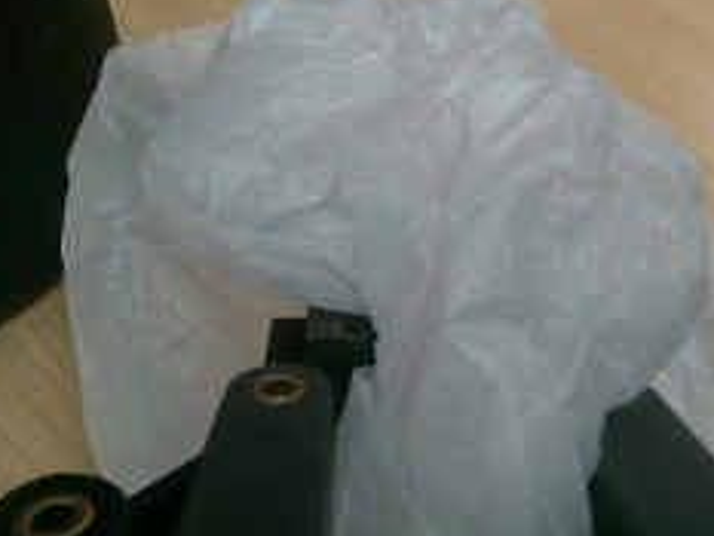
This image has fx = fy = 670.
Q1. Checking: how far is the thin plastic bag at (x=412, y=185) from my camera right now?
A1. Around 100 mm

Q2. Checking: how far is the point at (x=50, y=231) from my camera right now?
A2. Around 225 mm

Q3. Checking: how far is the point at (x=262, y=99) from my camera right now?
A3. Around 121 mm

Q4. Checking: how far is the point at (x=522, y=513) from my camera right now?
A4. Around 69 mm

